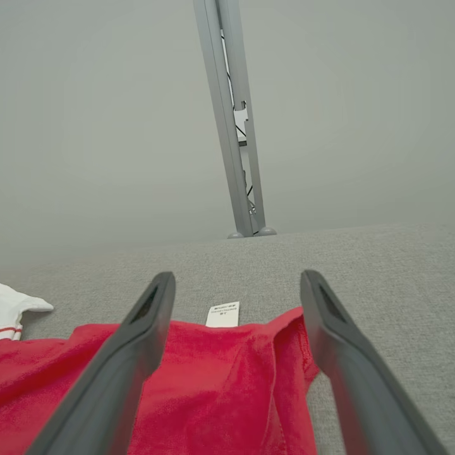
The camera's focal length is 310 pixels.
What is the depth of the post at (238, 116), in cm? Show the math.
Physical size ≈ 7.3 cm
Edges: (216, 120), (253, 114)
Size in the image = sqrt((253 - 216)^2 + (120 - 114)^2) = 37 px
Depth = focal length * physical size / size in the image = 310 * 7.3 / 37 = 61.2 cm
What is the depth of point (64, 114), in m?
0.624
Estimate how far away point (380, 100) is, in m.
0.552
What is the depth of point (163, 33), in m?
0.539
